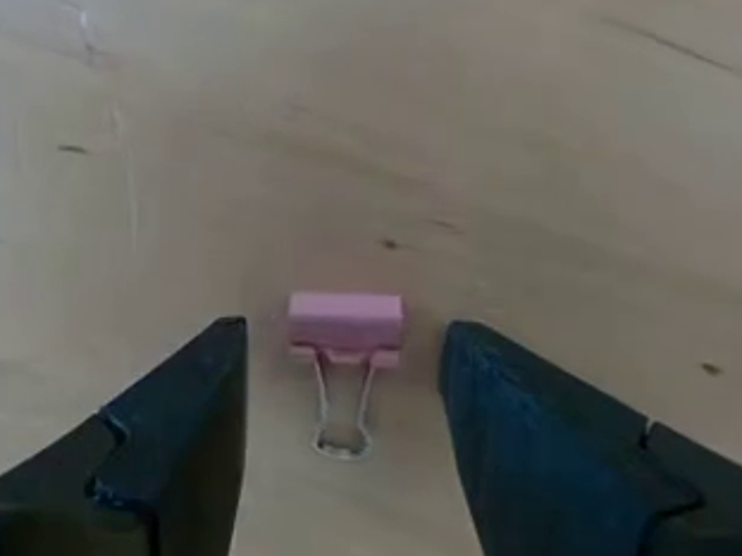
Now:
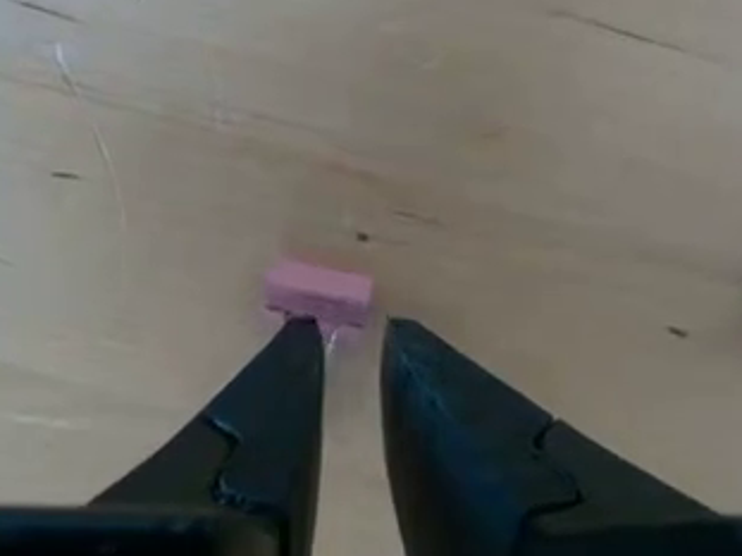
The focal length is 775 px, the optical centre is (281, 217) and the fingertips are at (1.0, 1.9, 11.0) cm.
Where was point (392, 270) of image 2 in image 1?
[422, 283]
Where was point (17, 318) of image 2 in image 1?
[3, 308]
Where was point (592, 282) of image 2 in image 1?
[626, 310]
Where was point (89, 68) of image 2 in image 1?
[114, 37]
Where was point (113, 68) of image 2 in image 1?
[140, 40]
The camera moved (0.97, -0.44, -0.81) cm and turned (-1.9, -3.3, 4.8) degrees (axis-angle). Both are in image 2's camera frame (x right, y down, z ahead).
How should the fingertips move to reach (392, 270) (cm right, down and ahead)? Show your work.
Match in image 1: (422, 283)
Lens distortion: small
Corrected for the turn = (422, 283) rotated by (1.9, 3.3, -4.8) degrees = (472, 244)
Shift in x = 472 - 392 = 80 px
Pixels from centre = 472 - 281 = 191 px
Depth = (focal length * move right - pixels from centre * move ahead) / shift = (775 * 0.97 - 191 * (-0.81)) / 80 = (751.75 - (-154.71)) / 80 = 906.46 / 80 = 11.3 cm
Right of the camera = (x - centre x) * depth / focal length = (392 - 281) * 11.3 / 775 = 1.6 cm
Down from the camera = (y - centre y) * depth / focal length = (270 - 217) * 11.3 / 775 = 0.8 cm
From the fingertips = (right, down, depth) - fingertips = (1.6, 0.8, 11.3) - (1.0, 1.9, 11.0) = (0.6, -1.1, 0.3) cm
Would closing now pinch that exact spot? maybe
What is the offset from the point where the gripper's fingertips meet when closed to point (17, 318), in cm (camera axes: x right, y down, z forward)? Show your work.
Match in image 1: (3, 308)
Lens distortion: small
Corrected for the turn = (3, 308) rotated by (1.9, 3.3, -4.8) degrees = (61, 301)
Shift in x = 61 - 17 = 44 px
Pixels from centre = 61 - 281 = -220 px
Depth = (focal length * move right - pixels from centre * move ahead) / shift = (775 * 0.97 - (-220) * (-0.81)) / 44 = (751.75 - 178.2) / 44 = 573.55 / 44 = 13.0 cm
Right of the camera = (x - centre x) * depth / focal length = (17 - 281) * 13.0 / 775 = -4.4 cm
Down from the camera = (y - centre y) * depth / focal length = (318 - 217) * 13.0 / 775 = 1.7 cm
From the fingertips = (right, down, depth) - fingertips = (-4.4, 1.7, 13.0) - (1.0, 1.9, 11.0) = (-5.4, -0.2, 2.0) cm
Would closing now pinch that exact spot? no
